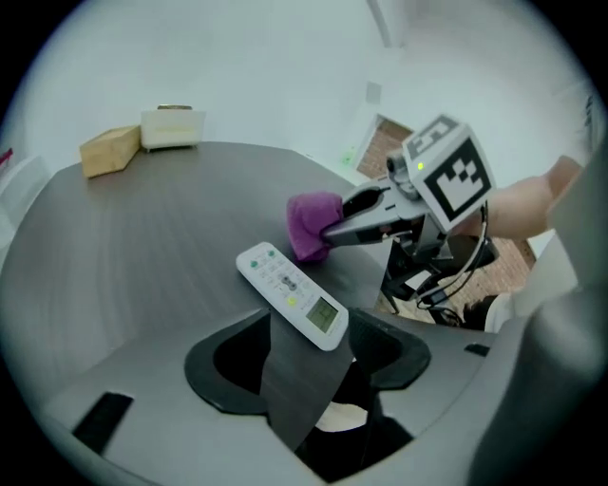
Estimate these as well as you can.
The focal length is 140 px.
From the lens, the point at column 256, row 252 is about 6 inches away.
The point at column 212, row 272 lies at roughly 5 inches from the camera.
Out of the point at column 389, row 164 and the point at column 256, row 121, the one further from the camera is the point at column 256, row 121.
